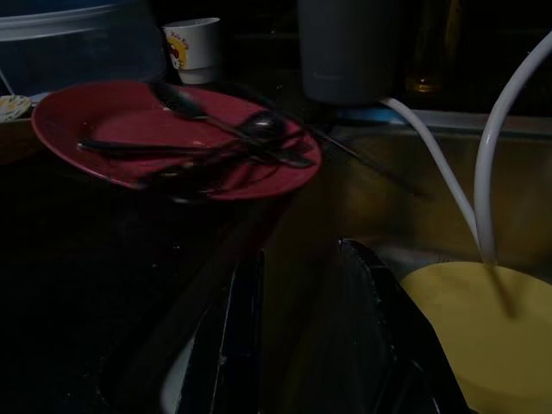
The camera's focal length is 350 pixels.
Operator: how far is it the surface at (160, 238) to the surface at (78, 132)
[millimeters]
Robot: around 107 mm
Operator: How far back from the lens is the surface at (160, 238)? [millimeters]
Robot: around 219 mm
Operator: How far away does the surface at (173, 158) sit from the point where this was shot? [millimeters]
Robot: around 268 mm
